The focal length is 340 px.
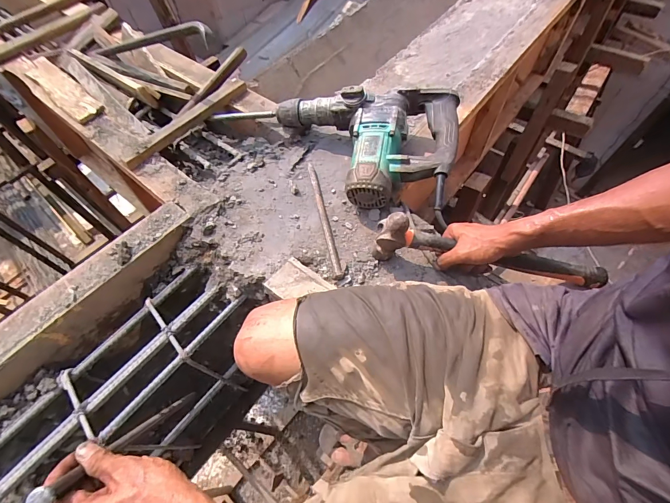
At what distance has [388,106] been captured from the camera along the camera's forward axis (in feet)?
2.042

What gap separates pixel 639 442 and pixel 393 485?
22.8 centimetres

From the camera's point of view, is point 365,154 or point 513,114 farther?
point 513,114

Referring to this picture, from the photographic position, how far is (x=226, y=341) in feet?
2.387

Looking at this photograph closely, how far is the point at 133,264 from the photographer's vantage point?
0.584m

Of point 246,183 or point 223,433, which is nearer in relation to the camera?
point 246,183

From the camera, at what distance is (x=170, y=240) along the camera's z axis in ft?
2.002

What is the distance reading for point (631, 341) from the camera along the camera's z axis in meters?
0.257

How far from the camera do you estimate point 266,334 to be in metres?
0.430

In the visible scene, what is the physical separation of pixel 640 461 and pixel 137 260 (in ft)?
2.197

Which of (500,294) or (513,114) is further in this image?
(513,114)

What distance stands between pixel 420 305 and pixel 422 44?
2.609 ft

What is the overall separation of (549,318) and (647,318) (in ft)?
0.349

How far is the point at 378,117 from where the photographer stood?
0.612 metres

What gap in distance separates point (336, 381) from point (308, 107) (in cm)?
52.9

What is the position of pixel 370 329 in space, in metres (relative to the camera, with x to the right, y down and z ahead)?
(0.041, 0.092, 0.396)

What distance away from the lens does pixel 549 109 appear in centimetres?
138.0

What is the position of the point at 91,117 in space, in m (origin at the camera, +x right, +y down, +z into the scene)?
(-0.557, -0.307, 0.771)

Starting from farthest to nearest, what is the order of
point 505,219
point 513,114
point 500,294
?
point 505,219
point 513,114
point 500,294

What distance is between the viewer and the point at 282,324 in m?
0.431

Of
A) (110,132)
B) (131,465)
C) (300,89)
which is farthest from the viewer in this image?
(300,89)

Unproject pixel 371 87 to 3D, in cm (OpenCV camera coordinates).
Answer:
(8.9, -40.0, 82.3)

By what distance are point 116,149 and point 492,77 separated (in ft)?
2.828
